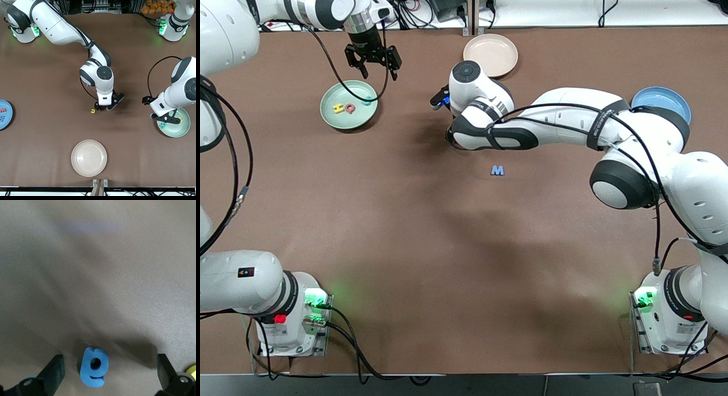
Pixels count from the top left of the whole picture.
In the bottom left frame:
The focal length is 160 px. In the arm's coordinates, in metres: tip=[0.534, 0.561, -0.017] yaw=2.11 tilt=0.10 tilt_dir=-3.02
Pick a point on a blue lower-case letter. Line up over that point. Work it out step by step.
Blue lower-case letter: at (94, 367)
Spot straight below the gripper: (111, 356)
Offset right in the picture ≈ -0.015 m
Offset up in the picture ≈ -0.003 m
Picture right, in the arm's axes = (cos(yaw), sin(yaw)) = (cos(2.11), sin(2.11)) = (-0.513, 0.858)
Picture up, in the arm's axes = (-sin(yaw), cos(yaw)) = (-0.858, -0.513)
Move = offset right × picture right + offset up × picture up = -0.015 × (-0.513, 0.858) + (-0.003) × (-0.858, -0.513) = (0.010, -0.011) m
Target = tip + move = (0.534, 0.561) + (0.010, -0.011) = (0.544, 0.550) m
Length of the move = √(0.010² + (-0.011)²) = 0.015 m
Lined up before the move (within 0.02 m)? 0.015 < 0.02, so yes
